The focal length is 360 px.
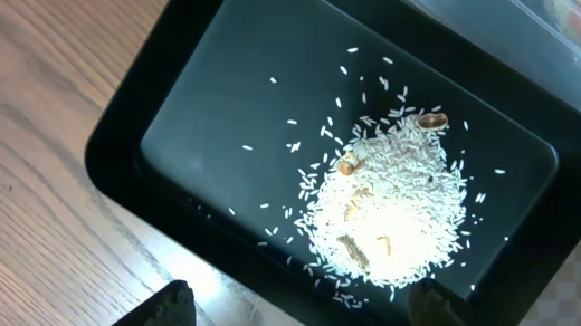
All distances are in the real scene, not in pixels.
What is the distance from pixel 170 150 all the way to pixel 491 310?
237mm

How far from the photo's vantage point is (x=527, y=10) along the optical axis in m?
0.172

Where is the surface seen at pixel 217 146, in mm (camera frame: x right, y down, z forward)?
(-50, -11, 251)

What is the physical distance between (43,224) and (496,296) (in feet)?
1.048

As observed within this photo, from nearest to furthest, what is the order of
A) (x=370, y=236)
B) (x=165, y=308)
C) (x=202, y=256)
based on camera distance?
1. (x=165, y=308)
2. (x=202, y=256)
3. (x=370, y=236)

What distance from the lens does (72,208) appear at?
26.5 centimetres

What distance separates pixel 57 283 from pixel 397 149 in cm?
26.5

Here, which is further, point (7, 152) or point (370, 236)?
point (7, 152)

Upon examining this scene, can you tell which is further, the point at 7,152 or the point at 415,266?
the point at 7,152

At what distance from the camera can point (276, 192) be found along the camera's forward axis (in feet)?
0.818

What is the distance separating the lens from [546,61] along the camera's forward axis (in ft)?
0.645

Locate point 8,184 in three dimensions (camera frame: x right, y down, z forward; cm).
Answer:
(-20.7, 1.6, 26.8)

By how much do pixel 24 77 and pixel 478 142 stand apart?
1.050ft

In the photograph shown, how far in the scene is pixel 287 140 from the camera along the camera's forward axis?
24.7cm

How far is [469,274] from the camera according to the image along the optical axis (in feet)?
0.795

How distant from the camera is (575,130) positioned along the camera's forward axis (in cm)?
20.7

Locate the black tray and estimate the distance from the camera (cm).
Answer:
(218, 92), 24.9 cm

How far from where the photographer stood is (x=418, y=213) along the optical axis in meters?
0.238
